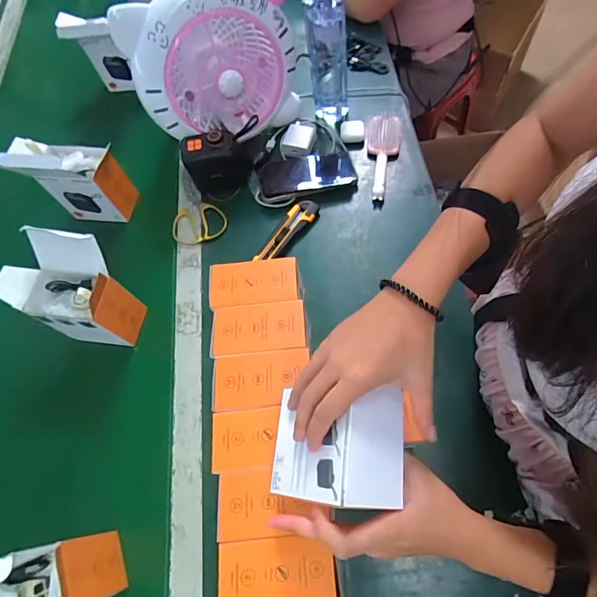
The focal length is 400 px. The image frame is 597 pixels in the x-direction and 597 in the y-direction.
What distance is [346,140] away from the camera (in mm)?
720

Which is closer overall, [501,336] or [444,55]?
[501,336]

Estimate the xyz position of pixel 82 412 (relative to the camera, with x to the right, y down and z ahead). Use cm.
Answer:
(-42.6, 22.6, 84.2)

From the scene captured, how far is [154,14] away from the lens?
0.535 m

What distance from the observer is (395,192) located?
2.168 feet

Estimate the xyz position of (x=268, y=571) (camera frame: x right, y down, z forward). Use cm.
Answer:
(-2.7, 25.7, 39.0)

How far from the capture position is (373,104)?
29.81 inches

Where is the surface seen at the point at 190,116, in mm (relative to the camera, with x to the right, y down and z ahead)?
(-193, -330, 733)

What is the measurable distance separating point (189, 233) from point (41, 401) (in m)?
0.452

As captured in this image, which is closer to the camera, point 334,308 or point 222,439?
point 222,439

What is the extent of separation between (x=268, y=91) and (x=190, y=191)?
0.223m

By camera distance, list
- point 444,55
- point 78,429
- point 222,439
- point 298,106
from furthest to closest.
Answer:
point 444,55 > point 78,429 > point 298,106 > point 222,439

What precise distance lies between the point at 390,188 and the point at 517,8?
1091 mm

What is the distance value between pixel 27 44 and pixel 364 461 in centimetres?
132.4

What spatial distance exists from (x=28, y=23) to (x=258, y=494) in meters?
1.283

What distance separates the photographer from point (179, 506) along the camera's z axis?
51.3 cm

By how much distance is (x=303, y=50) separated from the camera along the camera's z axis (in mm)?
872

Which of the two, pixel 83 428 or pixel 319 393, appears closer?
pixel 319 393

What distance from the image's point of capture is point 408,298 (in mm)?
317

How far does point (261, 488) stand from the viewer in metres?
0.421

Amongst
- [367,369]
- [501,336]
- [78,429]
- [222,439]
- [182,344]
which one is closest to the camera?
[367,369]

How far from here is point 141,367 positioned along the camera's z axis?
35.55 inches

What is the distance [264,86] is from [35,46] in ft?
2.609
